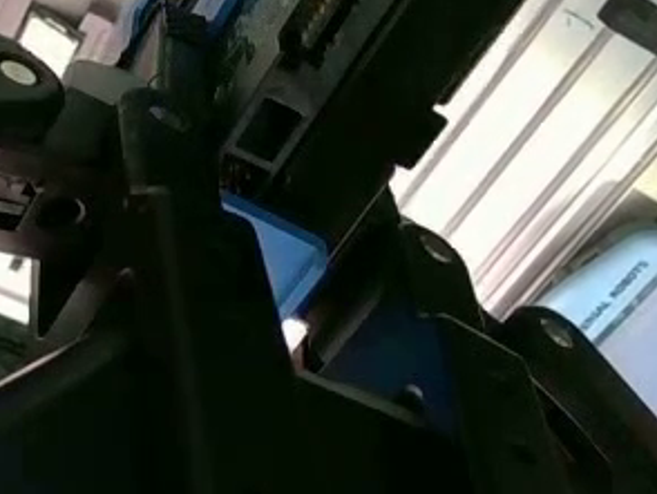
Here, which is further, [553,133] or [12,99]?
[553,133]

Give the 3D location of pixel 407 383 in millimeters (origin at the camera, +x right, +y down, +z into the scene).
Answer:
(9, 16, 110)

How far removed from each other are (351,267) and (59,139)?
0.154 ft

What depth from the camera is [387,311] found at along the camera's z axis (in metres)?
0.123

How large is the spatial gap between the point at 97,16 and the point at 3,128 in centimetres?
38.9

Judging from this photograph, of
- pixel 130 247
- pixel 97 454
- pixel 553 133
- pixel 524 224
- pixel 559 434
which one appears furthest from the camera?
pixel 524 224

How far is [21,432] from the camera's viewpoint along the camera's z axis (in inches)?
2.84

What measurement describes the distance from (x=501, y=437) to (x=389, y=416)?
0.011 meters

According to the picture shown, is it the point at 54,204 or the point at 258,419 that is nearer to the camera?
the point at 258,419

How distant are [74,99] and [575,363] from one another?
0.077 m

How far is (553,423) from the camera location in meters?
0.122

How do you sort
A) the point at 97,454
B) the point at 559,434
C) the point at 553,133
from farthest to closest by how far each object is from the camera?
1. the point at 553,133
2. the point at 559,434
3. the point at 97,454

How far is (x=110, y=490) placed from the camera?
73 mm

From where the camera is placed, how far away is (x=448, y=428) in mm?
99

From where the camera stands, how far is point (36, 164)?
109 millimetres

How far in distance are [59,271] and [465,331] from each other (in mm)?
53

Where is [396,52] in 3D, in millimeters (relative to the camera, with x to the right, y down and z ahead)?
(9, -25, 115)

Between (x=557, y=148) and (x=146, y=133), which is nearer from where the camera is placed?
(x=146, y=133)

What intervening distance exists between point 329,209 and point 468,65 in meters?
0.027

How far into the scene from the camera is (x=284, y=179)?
0.124 m

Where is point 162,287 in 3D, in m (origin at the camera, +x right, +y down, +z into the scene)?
(-0.017, 0.004, 0.087)

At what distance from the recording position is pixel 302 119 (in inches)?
4.74

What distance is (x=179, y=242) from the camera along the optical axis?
9.3cm
